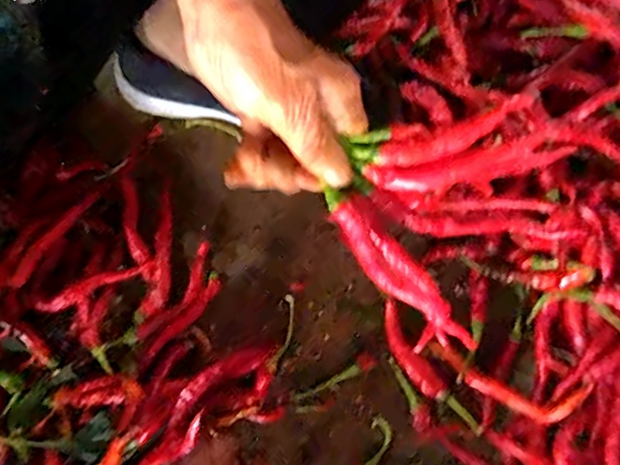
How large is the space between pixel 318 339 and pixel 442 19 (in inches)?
11.00

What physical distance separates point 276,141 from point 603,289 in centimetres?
25.1

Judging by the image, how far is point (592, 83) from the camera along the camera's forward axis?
0.393 m

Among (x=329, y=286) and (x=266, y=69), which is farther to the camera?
(x=329, y=286)

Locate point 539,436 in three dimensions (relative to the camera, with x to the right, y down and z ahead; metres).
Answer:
(0.166, 0.148, 0.363)

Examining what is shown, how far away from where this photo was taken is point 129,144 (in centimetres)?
46.2

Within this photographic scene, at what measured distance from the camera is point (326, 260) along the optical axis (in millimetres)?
424

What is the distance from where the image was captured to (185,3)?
246 millimetres

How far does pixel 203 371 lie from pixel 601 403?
0.287 m

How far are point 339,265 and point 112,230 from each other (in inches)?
7.45

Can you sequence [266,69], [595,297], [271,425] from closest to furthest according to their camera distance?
[266,69], [595,297], [271,425]

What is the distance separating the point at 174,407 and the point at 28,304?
0.138 meters

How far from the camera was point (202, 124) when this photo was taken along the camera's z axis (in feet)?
1.452

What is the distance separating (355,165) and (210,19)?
103 mm

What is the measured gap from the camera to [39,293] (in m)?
0.384

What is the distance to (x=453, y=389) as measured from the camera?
1.274ft

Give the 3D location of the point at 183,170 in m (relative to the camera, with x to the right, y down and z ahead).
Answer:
(-0.109, -0.054, 0.435)

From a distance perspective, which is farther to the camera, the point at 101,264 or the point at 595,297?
the point at 101,264

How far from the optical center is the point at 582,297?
14.20 inches

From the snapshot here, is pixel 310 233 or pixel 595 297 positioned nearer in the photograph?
pixel 595 297

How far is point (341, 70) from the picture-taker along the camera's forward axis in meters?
0.247

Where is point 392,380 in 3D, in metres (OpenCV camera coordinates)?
(0.065, 0.117, 0.398)

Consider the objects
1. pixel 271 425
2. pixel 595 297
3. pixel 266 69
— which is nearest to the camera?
pixel 266 69
